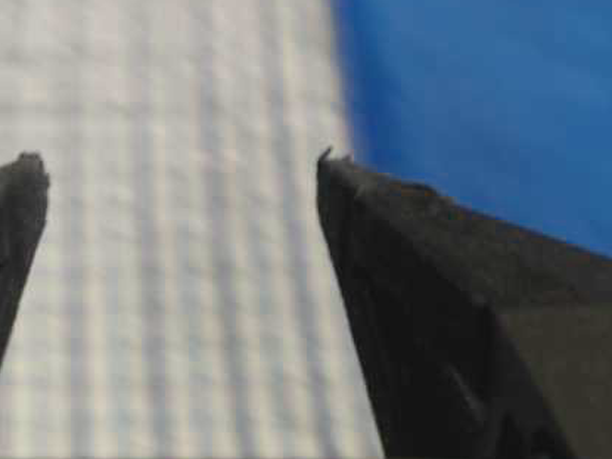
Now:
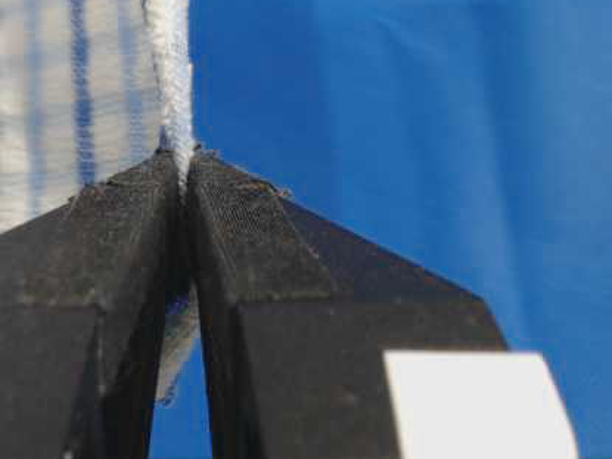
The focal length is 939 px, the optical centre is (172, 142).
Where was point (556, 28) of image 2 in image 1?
hidden
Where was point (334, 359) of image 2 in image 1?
on the gripper
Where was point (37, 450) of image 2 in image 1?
on the gripper
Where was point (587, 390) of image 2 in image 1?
out of view
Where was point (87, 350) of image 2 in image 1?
on the gripper
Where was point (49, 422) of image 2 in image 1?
on the gripper
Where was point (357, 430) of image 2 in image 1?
on the gripper
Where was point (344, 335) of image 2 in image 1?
on the gripper
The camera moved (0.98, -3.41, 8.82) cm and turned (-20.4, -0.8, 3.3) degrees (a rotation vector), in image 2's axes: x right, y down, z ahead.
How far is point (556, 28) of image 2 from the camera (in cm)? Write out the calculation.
In image 1: hidden, so can't triangulate
Estimated depth: about 23.9 cm
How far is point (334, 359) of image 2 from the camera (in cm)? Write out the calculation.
In image 1: it moves with the camera, so can't triangulate
Estimated depth: about 7.6 cm
